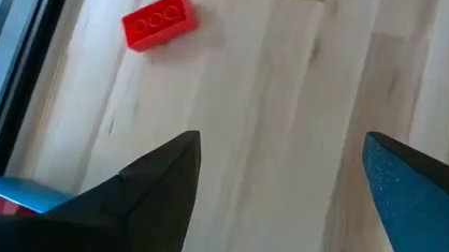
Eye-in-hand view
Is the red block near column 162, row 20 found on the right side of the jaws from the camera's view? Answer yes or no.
no
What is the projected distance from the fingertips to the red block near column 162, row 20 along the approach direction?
221 mm
